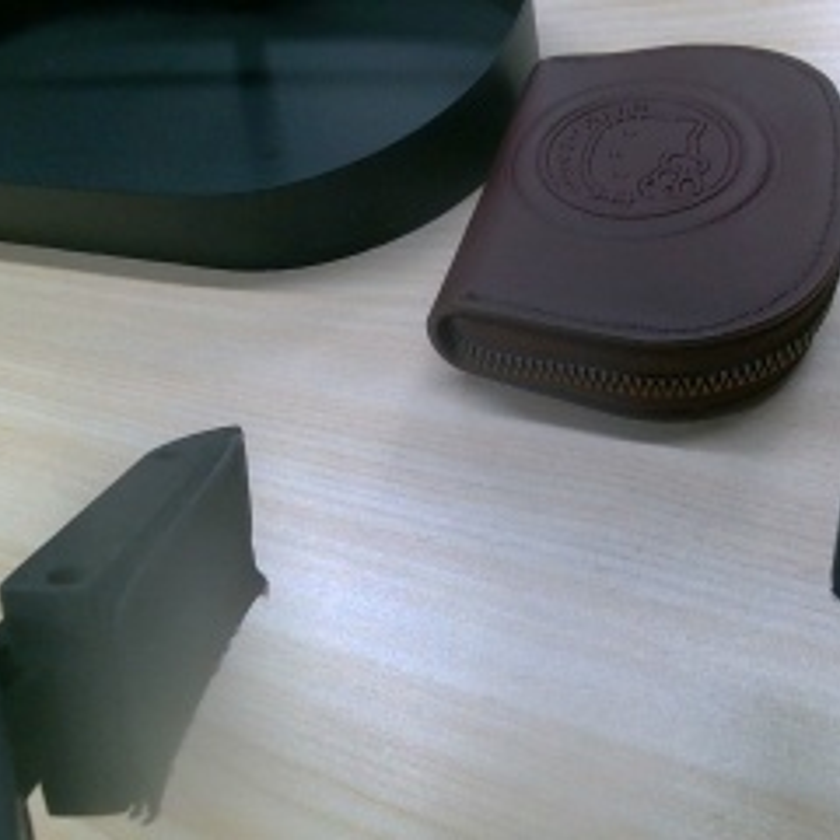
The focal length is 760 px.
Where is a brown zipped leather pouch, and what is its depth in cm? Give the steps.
Location: (663, 225)
Edges: (492, 177), (836, 272)
Apparent size = √((836 - 492)² + (272 - 177)²) = 357 px
Actual size ≈ 8.3 cm
Depth = focal length × actual size / apparent size = 760 × 8.3 / 357 = 17.7 cm
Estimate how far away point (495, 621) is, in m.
0.154
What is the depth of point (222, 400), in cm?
20.0
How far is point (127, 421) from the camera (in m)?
0.203
